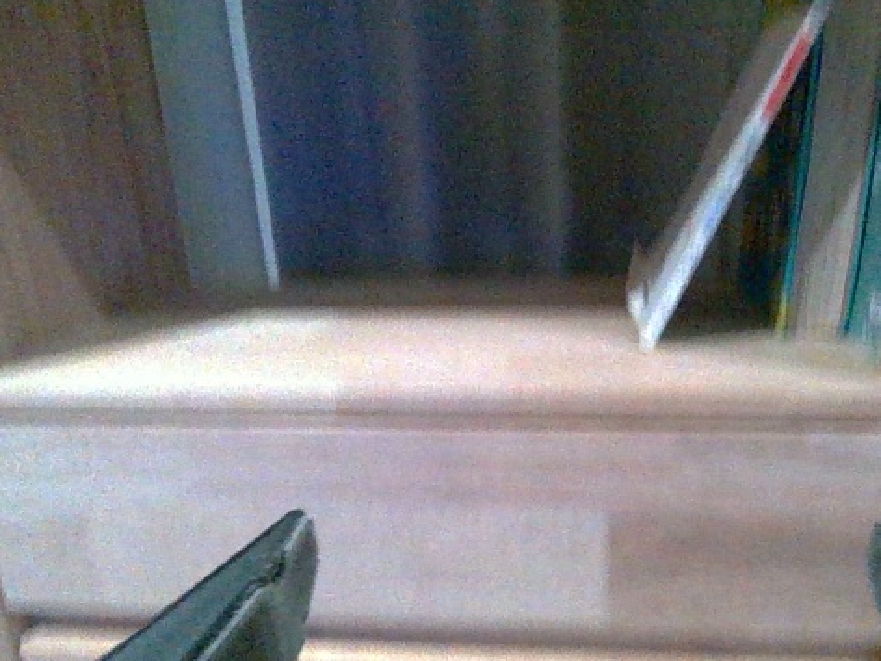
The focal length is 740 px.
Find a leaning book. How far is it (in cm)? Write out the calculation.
Location: (725, 169)
Edges: (632, 320), (801, 2)
Size in the image = sqrt((801 - 632)^2 + (320 - 2)^2) = 360 px
True size: about 21.2 cm
Distance from the camera = focal length * true size / size in the image = 740 * 21.2 / 360 = 43.6 cm
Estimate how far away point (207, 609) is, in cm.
7.7
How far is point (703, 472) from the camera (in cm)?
39.4
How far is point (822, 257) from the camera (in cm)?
45.3
